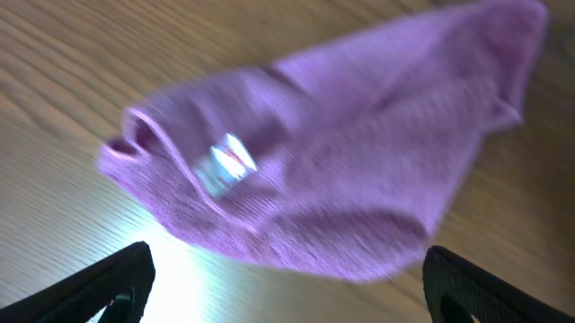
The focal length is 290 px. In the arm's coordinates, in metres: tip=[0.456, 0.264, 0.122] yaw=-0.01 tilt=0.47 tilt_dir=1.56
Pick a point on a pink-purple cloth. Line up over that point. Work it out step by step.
Pink-purple cloth: at (360, 117)
Going straight down, the gripper lands at: (286, 212)
Gap right in the picture ≈ 0.055 m
Gap up in the picture ≈ 0.072 m
Picture right, in the arm's axes = (cos(yaw), sin(yaw)) = (cos(-0.01), sin(-0.01)) = (1.000, -0.010)
Picture up, in the arm's axes = (-sin(yaw), cos(yaw)) = (0.010, 1.000)
Move = gap right × picture right + gap up × picture up = 0.055 × (1.000, -0.010) + 0.072 × (0.010, 1.000) = (0.056, 0.071) m
Goal = tip + move = (0.456, 0.264) + (0.056, 0.071) = (0.512, 0.335) m
Distance to move = √(0.056² + 0.071²) = 0.090 m
Lined up before the move (within 0.02 m)? 0.090 ≥ 0.02, so no
